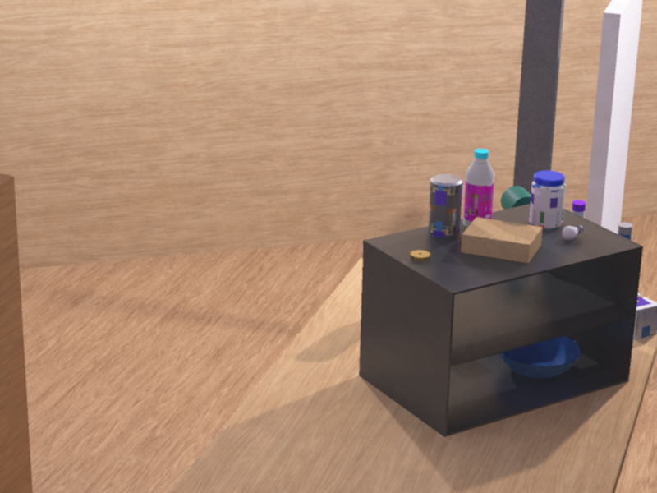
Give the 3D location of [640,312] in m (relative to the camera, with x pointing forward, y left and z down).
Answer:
(3.451, -0.695, 0.147)

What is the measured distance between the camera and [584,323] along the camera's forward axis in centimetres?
317.4

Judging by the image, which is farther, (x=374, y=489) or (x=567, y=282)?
(x=567, y=282)

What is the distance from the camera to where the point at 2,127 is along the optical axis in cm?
534.5

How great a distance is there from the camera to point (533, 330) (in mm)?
3136

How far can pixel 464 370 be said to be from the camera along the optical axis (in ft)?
10.827

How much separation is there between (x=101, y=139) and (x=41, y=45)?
1.306 ft

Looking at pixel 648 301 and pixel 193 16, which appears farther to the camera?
pixel 193 16

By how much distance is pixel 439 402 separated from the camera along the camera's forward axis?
3032mm

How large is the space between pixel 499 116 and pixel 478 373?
2692 millimetres

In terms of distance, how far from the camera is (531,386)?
3.239 metres

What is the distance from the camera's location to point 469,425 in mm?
3078

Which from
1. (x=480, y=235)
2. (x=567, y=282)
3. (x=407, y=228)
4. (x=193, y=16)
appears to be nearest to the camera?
(x=480, y=235)

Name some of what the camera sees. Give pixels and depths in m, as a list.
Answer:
- can (445, 206): 3.146 m
- jar (548, 200): 3.210 m

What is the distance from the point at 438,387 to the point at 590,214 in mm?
1731

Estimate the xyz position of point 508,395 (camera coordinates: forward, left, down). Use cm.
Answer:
(319.9, -37.3, 30.8)

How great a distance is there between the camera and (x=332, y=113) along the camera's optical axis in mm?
5661

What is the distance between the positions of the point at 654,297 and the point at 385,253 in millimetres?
2561
